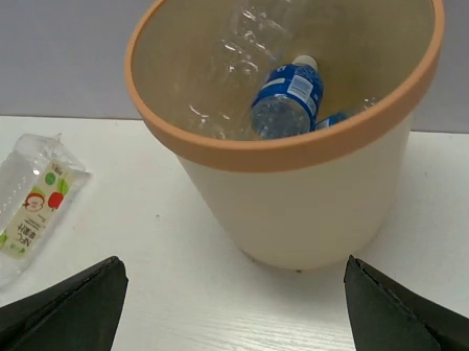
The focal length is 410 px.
### Is the white cap seen at (304, 60) found on the right side of the jaws from the camera's view?
(A) Yes (B) No
A

### So how far away from us is the white cap seen at (304, 60) in this picture?
(A) 4134 millimeters (B) 903 millimeters (C) 1932 millimeters (D) 422 millimeters
D

